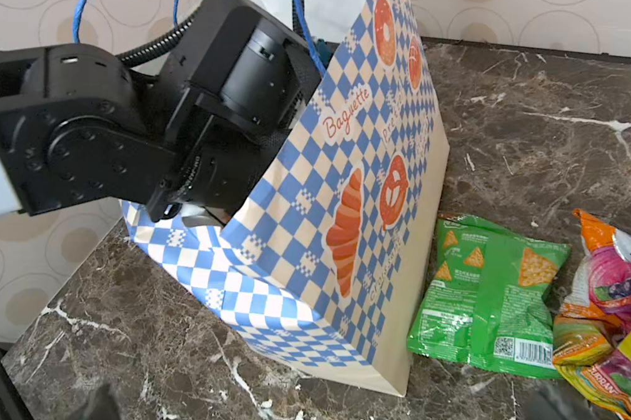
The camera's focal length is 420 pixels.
If you packed items into a bag while scanning the picture left to right, would the multicoloured candy packet at (630, 321) go in after the green packet at (488, 296)?
1. yes 2. no
Answer:
1. yes
From the camera's view, which side of the multicoloured candy packet at (630, 321) faces away from the green packet at (488, 296), right or left, so a sideways reach there won't hit the green packet at (488, 296)?
1. left 2. right
Answer:
2. right
